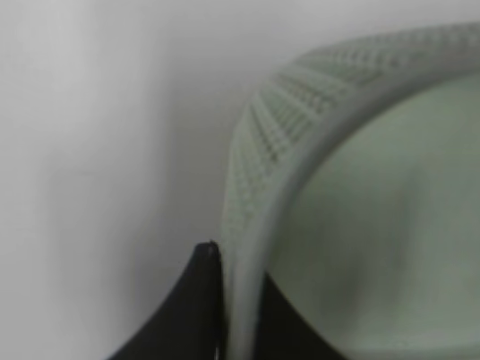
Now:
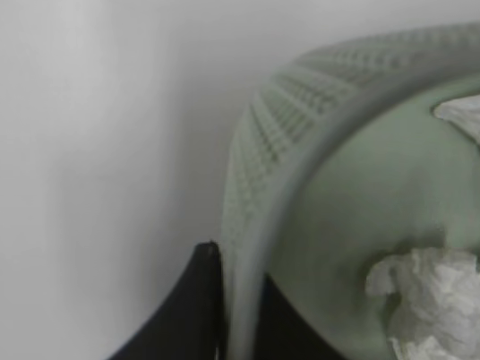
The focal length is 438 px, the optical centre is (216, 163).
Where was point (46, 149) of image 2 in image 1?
[26, 142]
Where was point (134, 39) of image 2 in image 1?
[118, 32]
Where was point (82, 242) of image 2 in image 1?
[64, 237]
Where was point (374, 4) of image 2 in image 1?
[359, 1]
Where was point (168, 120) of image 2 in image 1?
[152, 114]
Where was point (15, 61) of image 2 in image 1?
out of view
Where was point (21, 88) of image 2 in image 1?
[1, 79]
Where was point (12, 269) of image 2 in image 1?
out of view
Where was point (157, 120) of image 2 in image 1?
[140, 114]
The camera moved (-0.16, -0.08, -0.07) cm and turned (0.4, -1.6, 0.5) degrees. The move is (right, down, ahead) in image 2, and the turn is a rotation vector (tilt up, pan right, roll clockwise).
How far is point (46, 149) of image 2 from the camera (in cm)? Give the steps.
Match in image 1: (26, 142)
Lens distortion: small
With the camera's turn undone = (26, 142) rotated by (-0.4, 1.6, -0.5) degrees = (40, 147)
Disparity in x = 40 - 46 = -6 px, too small to triangulate
Depth by eye ≈ 19.2 cm
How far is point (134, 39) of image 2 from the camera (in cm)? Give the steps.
Match in image 1: (118, 32)
Lens distortion: small
With the camera's turn undone = (118, 32) rotated by (-0.4, 1.6, -0.5) degrees = (130, 37)
Disparity in x = 130 - 134 = -4 px, too small to triangulate
Depth by eye ≈ 18.2 cm
